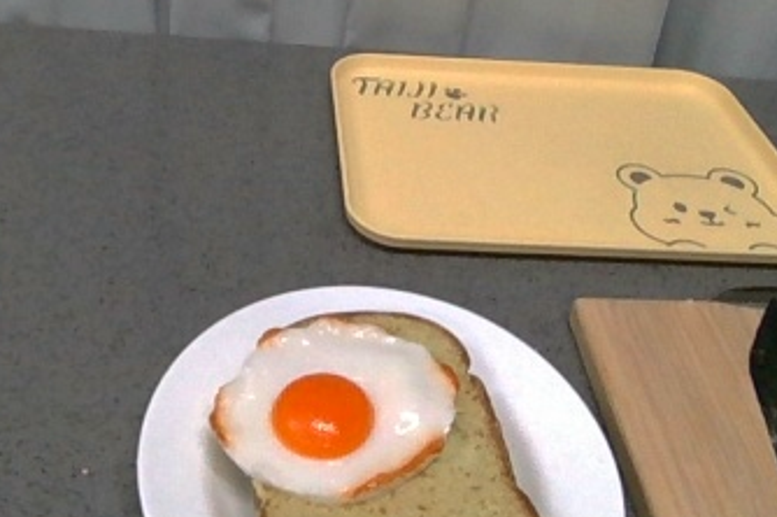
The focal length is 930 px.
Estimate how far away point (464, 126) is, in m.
0.665
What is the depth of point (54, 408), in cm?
43.2
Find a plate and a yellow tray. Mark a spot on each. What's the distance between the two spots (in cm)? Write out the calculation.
Plate: pixel (196, 501), depth ≈ 36.7 cm
Yellow tray: pixel (466, 154), depth ≈ 63.6 cm
Offset in the image plane ≈ 21.3 cm
Depth offset = 63.6 - 36.7 = 26.9 cm
Straight-line distance = √(offset in the image plane² + depth offset²) = √(21.3² + 26.9²) = 34.3 cm
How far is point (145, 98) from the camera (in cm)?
68.0
